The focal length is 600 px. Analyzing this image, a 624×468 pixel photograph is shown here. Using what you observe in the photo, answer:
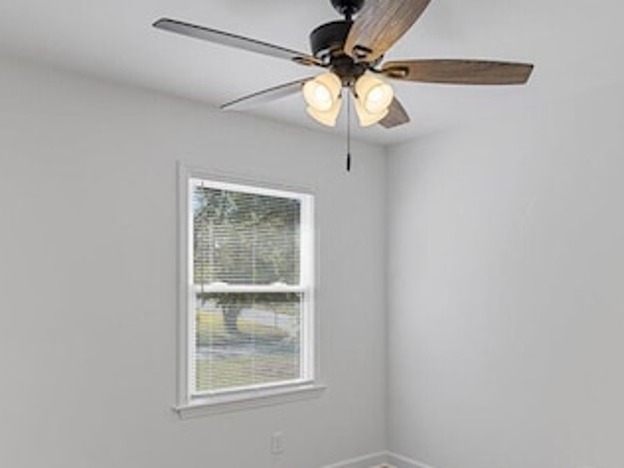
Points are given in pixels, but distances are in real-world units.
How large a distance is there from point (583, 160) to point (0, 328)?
309cm

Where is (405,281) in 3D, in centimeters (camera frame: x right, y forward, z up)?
(70, 434, -36)

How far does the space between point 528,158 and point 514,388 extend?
1383 mm

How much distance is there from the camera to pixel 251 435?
12.4 feet

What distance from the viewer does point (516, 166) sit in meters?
3.56

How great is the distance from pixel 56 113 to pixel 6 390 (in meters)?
1.39

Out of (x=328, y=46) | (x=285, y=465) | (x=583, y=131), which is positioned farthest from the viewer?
(x=285, y=465)

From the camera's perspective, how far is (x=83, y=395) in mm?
3231

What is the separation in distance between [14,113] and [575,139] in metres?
2.89

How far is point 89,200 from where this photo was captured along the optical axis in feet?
11.0

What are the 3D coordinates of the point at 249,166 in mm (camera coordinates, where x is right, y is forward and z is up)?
(-371, 3904, 410)

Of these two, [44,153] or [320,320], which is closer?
[44,153]

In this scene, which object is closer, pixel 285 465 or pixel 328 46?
pixel 328 46

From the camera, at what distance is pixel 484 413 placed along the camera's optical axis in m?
3.63

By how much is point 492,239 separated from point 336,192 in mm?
1174

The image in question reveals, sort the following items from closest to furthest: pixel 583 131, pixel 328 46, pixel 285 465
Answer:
1. pixel 328 46
2. pixel 583 131
3. pixel 285 465

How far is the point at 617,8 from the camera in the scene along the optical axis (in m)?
2.33

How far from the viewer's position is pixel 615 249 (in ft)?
9.79

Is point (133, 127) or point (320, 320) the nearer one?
point (133, 127)

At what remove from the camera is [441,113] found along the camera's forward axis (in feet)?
12.2

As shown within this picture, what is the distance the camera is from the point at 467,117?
12.4ft

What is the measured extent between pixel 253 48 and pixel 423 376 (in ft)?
8.90

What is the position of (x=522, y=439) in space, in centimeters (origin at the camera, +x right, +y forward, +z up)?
(127, 338, -123)
